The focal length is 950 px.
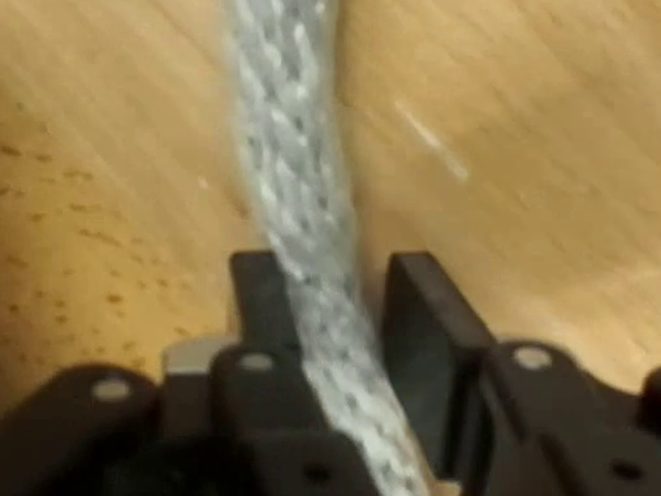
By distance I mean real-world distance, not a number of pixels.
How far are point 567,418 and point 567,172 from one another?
0.058 meters

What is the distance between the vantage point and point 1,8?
0.564 ft

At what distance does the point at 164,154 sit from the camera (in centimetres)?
17.4

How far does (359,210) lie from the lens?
170 millimetres

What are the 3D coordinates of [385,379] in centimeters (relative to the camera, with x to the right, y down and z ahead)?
(0.9, 2.3, 17.3)

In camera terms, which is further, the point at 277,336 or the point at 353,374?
the point at 353,374

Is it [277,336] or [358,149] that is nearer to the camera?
[277,336]

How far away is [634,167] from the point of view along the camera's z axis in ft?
0.528

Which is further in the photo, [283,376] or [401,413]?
[401,413]

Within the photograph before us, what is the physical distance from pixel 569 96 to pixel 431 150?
0.074 ft

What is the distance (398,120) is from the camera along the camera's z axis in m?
0.165

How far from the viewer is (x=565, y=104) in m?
0.160

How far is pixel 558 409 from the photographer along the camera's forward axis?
0.395ft

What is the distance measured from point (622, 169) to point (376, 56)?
1.69 inches

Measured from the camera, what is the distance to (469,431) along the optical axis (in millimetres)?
146

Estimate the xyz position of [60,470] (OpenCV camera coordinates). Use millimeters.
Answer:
(-29, 24, 100)
